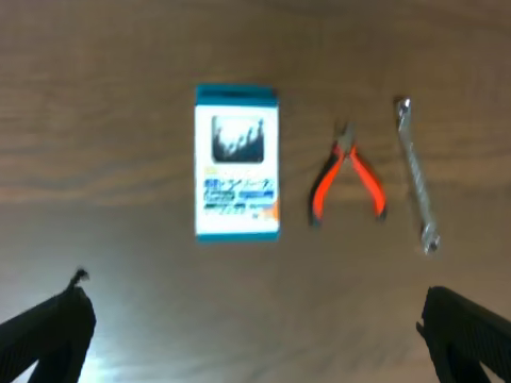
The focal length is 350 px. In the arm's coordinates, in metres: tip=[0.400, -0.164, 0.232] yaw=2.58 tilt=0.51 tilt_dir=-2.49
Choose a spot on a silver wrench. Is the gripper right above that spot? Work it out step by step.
Silver wrench: at (429, 229)
Going straight down, the gripper lands at: (208, 240)
Error right in the image ≈ 0.231 m
Error up in the image ≈ 0.008 m
Image right, in the arm's axes = (cos(yaw), sin(yaw)) = (cos(2.58), sin(2.58)) = (-0.846, 0.533)
Image up, in the arm's axes = (-sin(yaw), cos(yaw)) = (-0.533, -0.846)
Move = error right × image right + error up × image up = 0.231 × (-0.846, 0.533) + 0.008 × (-0.533, -0.846) = (-0.200, 0.116) m
New position = tip + move = (0.400, -0.164) + (-0.200, 0.116) = (0.200, -0.048) m
Length of the move = √((-0.200)² + 0.116²) = 0.231 m
Lined up (within 0.02 m)? 0.231 ≥ 0.02, so no
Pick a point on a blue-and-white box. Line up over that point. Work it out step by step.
Blue-and-white box: at (237, 107)
Going straight down, the gripper lands at: (208, 240)
Error right in the image ≈ 0.025 m
Error up in the image ≈ 0.121 m
Image right, in the arm's axes = (cos(yaw), sin(yaw)) = (cos(2.58), sin(2.58)) = (-0.846, 0.533)
Image up, in the arm's axes = (-sin(yaw), cos(yaw)) = (-0.533, -0.846)
Move = error right × image right + error up × image up = 0.025 × (-0.846, 0.533) + 0.121 × (-0.533, -0.846) = (-0.086, -0.089) m
New position = tip + move = (0.400, -0.164) + (-0.086, -0.089) = (0.314, -0.253) m
Length of the move = √((-0.086)² + (-0.089)²) = 0.124 m
Lined up before moving (within 0.02 m)? 0.124 ≥ 0.02, so no
